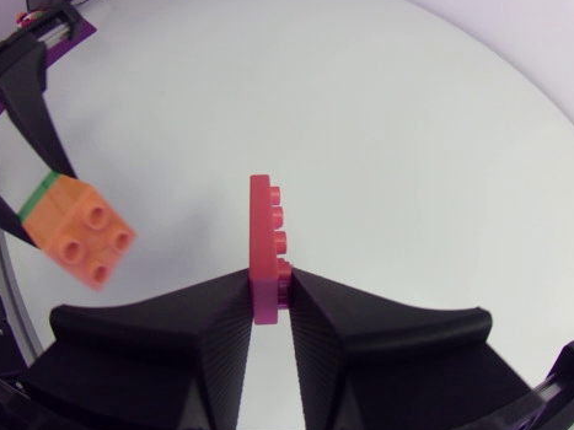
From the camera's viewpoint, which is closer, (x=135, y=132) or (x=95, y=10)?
(x=135, y=132)

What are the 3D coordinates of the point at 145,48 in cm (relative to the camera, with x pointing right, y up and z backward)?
(-24.1, 28.4, -37.3)

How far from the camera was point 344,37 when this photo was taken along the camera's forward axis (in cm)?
36.7

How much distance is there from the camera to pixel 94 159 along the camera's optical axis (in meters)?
0.28

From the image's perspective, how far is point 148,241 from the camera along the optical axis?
0.24m

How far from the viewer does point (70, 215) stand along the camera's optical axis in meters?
0.08

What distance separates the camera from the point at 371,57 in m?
0.35

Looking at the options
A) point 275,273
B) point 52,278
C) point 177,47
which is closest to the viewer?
point 275,273

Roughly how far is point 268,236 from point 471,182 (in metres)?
0.26

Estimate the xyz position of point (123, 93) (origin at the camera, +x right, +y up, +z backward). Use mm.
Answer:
(-236, 173, -327)

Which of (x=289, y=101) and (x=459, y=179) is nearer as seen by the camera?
(x=459, y=179)

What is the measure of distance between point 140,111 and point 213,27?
209 millimetres

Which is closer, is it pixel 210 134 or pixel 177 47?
pixel 210 134

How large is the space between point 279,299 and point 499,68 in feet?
1.89

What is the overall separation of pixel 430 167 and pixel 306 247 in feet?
0.54

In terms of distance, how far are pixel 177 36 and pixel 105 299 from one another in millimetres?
421

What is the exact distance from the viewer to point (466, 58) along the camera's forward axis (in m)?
0.36

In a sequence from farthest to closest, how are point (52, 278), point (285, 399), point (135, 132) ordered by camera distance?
point (135, 132) > point (52, 278) > point (285, 399)

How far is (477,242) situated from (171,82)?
0.42 m

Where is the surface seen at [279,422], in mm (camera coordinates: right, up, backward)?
(-4, -171, -184)

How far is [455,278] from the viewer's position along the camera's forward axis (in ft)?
0.75

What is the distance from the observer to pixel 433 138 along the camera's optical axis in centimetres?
29.0

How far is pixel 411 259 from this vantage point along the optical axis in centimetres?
23.6
